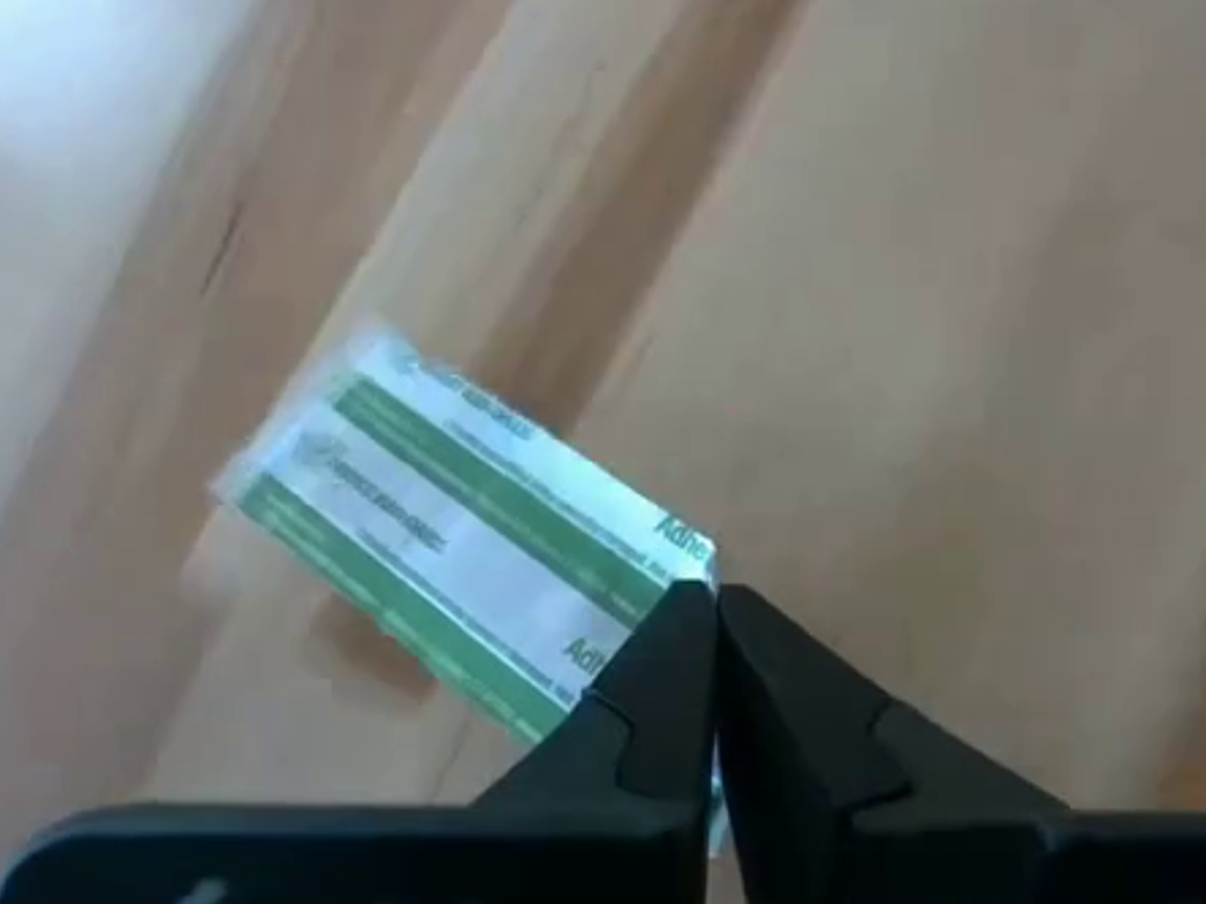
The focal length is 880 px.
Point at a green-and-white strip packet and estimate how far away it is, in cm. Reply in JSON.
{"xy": [482, 538], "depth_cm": 12.0}
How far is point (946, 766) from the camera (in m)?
0.064
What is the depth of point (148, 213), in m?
0.147
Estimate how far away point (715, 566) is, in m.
0.125
